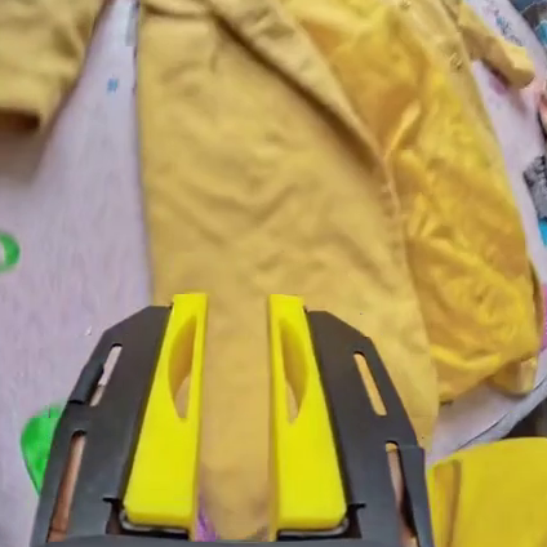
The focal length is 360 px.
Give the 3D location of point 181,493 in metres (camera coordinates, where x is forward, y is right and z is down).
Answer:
(0.060, -0.017, 0.042)

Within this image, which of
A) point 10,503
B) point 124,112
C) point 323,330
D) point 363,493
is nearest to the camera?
point 363,493

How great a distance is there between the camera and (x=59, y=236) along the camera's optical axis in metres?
0.26

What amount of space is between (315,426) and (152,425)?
37mm

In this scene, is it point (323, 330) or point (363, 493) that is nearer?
point (363, 493)

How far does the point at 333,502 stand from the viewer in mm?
62

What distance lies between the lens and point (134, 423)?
71 millimetres

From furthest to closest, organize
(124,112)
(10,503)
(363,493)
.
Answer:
(124,112)
(10,503)
(363,493)

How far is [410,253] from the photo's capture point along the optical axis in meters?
0.41

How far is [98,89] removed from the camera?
0.29 meters

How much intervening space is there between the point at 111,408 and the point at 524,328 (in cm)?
54.9

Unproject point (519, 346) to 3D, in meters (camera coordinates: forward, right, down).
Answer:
(0.445, 0.349, 0.093)

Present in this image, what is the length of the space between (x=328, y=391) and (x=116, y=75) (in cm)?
34.9

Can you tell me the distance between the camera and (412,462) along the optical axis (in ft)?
0.24

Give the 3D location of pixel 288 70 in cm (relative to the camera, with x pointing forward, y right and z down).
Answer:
(34.2, 2.0, -20.7)

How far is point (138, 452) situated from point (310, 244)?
11.10 inches

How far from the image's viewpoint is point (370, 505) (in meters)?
0.06

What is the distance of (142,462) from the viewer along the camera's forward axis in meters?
0.06

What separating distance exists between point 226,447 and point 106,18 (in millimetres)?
438

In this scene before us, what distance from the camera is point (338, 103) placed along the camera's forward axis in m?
0.35

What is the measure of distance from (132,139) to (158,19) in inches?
5.73

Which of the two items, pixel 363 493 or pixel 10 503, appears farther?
pixel 10 503

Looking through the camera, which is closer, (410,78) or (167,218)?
(167,218)
